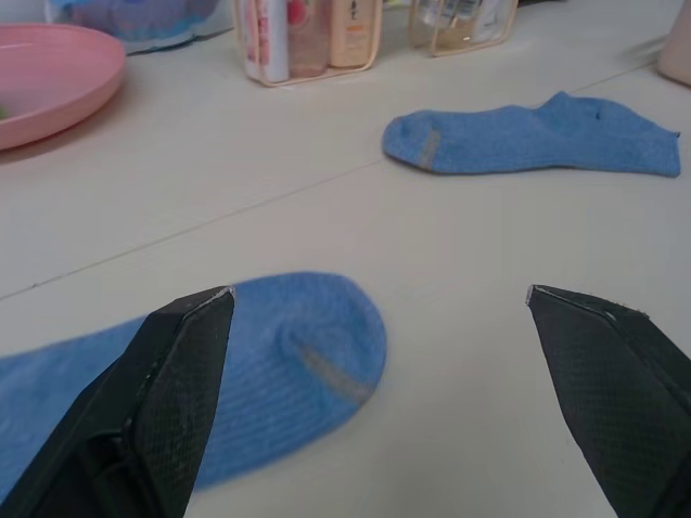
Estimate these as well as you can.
Find any blue socks. Give the pixel, then the depth in cm. Answer "null" if you can't see it.
(528, 136), 29.6 centimeters
